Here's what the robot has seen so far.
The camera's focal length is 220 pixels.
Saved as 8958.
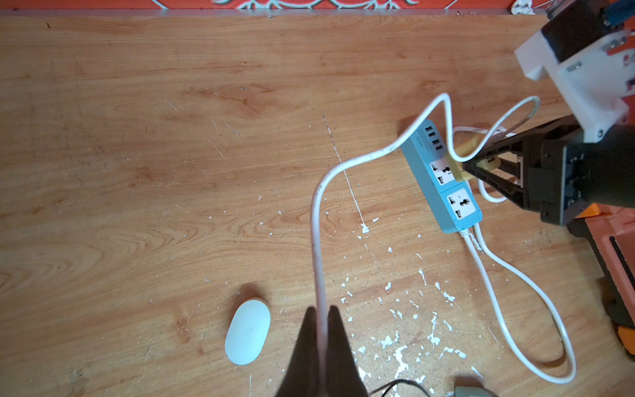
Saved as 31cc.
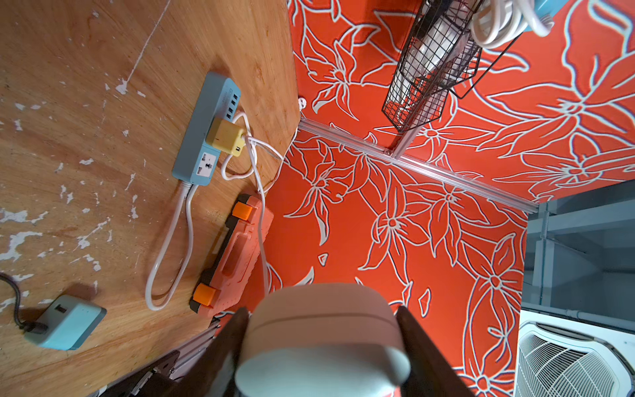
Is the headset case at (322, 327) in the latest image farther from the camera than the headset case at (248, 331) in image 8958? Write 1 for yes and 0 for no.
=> 0
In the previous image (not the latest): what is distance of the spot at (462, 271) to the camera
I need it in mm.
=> 321 millimetres
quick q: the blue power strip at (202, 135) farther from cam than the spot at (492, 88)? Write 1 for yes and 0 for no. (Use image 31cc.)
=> 0
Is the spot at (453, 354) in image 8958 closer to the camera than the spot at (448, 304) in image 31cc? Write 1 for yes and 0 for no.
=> 1
